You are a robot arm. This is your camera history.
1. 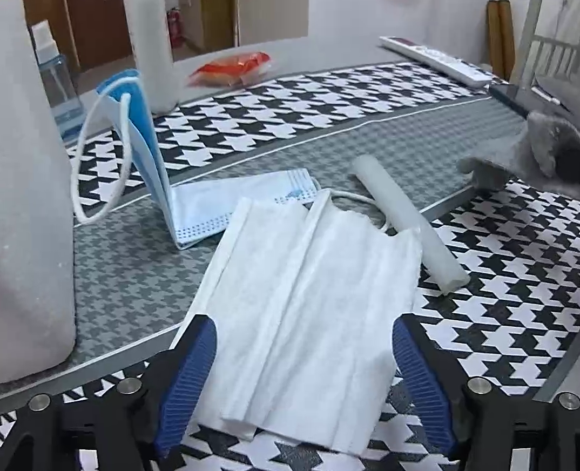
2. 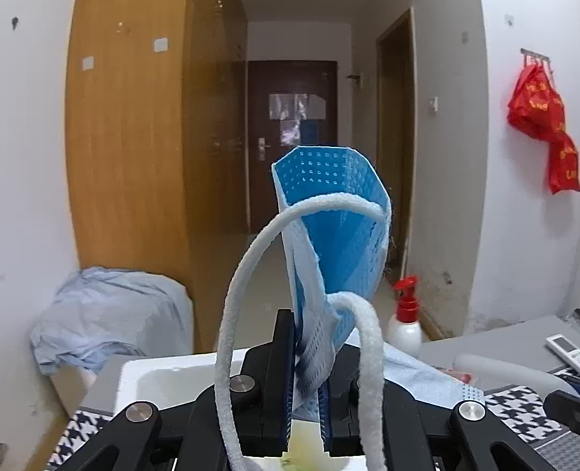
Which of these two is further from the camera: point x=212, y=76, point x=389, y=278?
point x=389, y=278
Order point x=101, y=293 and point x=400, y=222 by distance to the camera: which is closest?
point x=101, y=293
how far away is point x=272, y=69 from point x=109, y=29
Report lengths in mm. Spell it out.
two thousand six hundred forty millimetres
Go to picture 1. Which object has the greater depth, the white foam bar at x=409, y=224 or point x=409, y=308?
the white foam bar at x=409, y=224
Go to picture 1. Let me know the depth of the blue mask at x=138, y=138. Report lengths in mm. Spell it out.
one hundred twenty-four millimetres
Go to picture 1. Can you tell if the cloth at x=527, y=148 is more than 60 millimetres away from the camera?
yes
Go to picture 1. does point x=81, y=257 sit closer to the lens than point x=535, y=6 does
yes
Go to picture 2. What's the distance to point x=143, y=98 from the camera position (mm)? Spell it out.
one thousand one hundred eighty-nine millimetres
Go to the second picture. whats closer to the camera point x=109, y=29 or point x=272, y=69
point x=109, y=29
